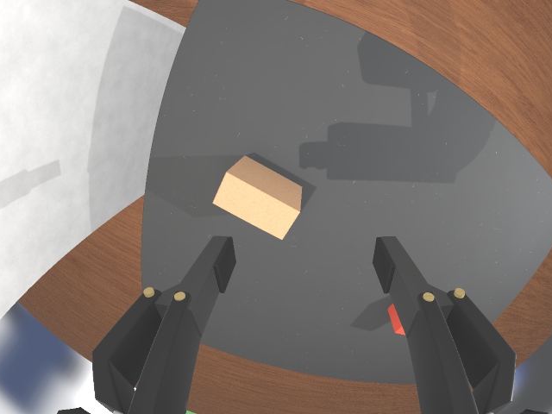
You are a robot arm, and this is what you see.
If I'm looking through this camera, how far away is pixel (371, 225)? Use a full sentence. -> Pixel (371, 225) is at a depth of 332 mm.
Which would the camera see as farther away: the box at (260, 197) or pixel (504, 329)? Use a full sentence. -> Of the pair the box at (260, 197) and pixel (504, 329), the one farther out is pixel (504, 329).
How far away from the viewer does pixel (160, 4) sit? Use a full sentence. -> Seen from the camera, pixel (160, 4) lies at a depth of 854 mm.
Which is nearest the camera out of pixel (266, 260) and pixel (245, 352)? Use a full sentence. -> Between pixel (266, 260) and pixel (245, 352), the one more in the foreground is pixel (266, 260).
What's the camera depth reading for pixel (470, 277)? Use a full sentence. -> From where the picture was taken, pixel (470, 277) is about 350 mm away.
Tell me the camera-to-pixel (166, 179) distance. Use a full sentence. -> Pixel (166, 179) is at a depth of 343 mm.
